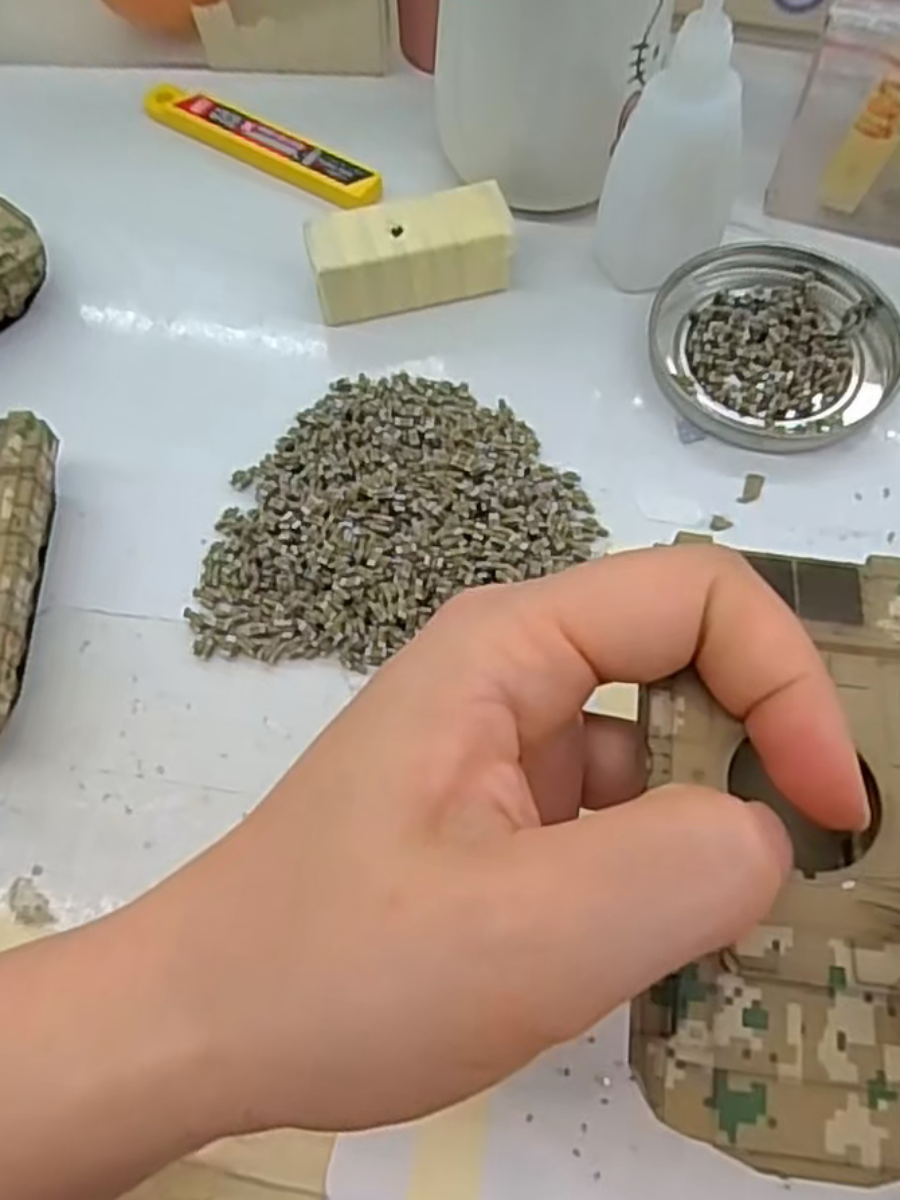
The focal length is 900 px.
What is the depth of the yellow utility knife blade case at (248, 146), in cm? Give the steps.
Endpoints: (148, 92), (380, 200)
Physical size: about 9.5 cm
Size in the image = sqrt((380 - 148)^2 + (200 - 92)^2) = 256 px
Distance from the camera = focal length * physical size / size in the image = 900 * 9.5 / 256 = 33.4 cm
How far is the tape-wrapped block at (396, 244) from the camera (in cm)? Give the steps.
Endpoints: (312, 273), (513, 232)
Physical size: about 6.8 cm
Size in the image = sqrt((513 - 312)^2 + (273 - 232)^2) = 205 px
Distance from the camera = focal length * physical size / size in the image = 900 * 6.8 / 205 = 29.9 cm
